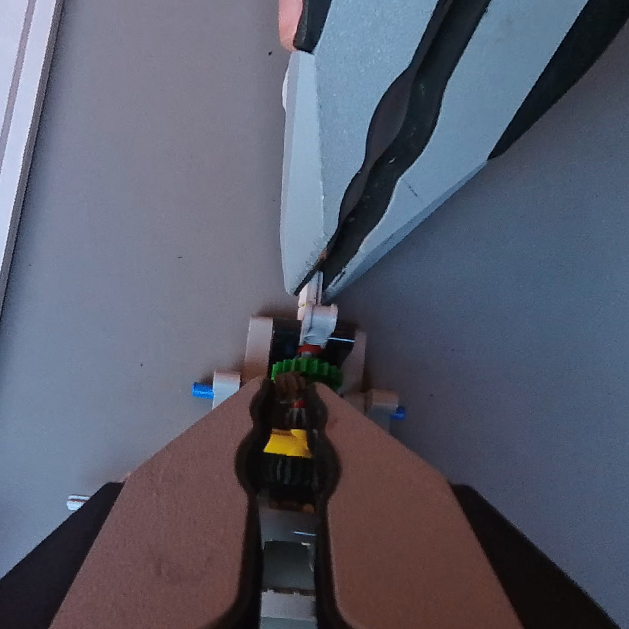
1. Does the surface at [477, 75] or the surface at [157, 567] sit farther from the camera?
surface at [477, 75]
2. Which is further into the scene, the surface at [509, 533] or the surface at [345, 310]?
surface at [345, 310]
3. In this picture, how far from the camera is the surface at [223, 490] (centimetres)? A rough figure will do. Leave out the unit.
9
4. Work out how far the surface at [509, 533] is from the surface at [157, 567]. Report lengths in centimetres. A rough figure will do. Leave out the unit.
6
5. Tell me the distance between the camera and the surface at [168, 471]. Report lengths in centimetres. A rough figure will do. Leave out the unit.
9
6. If you stretched a string from the surface at [345, 310] straight to the surface at [477, 75], how long would it be (centimetres)? A rough figure will do. Leave out the unit.
8
